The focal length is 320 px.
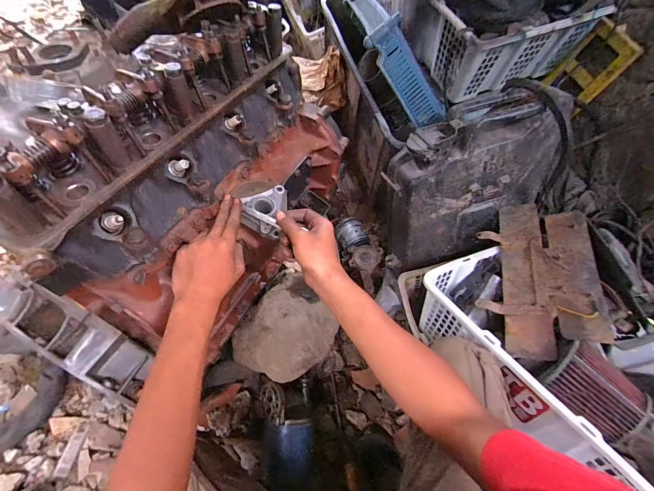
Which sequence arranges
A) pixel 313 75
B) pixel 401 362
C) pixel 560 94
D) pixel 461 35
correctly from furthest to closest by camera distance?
pixel 313 75 > pixel 461 35 > pixel 560 94 > pixel 401 362

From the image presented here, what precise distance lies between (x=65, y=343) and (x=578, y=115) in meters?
1.156

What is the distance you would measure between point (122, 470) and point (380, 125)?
71.9 centimetres

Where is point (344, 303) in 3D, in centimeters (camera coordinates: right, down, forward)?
(2.3, 7.6, 41.6)

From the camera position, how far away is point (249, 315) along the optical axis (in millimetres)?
717

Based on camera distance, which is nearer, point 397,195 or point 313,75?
point 397,195

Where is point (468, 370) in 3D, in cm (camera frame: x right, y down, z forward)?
(21.2, 18.7, 47.4)

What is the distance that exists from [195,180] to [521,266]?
1.951 ft

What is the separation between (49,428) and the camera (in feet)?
2.408

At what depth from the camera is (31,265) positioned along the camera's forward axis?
29.7 cm

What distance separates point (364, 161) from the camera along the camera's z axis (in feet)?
3.084

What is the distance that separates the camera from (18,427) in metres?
0.731

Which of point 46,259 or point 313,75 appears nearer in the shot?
point 46,259

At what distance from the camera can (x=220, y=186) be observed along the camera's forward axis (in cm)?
48.5

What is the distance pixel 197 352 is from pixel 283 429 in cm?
36.4

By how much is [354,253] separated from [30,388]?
859 mm

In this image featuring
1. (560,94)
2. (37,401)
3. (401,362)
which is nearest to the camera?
(401,362)

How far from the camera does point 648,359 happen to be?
60.0cm

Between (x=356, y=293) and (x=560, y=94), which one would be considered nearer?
(x=356, y=293)

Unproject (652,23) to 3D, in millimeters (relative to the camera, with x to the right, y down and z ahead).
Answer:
(670, -456, 648)

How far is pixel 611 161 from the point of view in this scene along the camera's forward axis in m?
0.765

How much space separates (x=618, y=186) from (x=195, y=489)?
105.6 cm

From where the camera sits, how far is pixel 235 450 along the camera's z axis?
28.09 inches
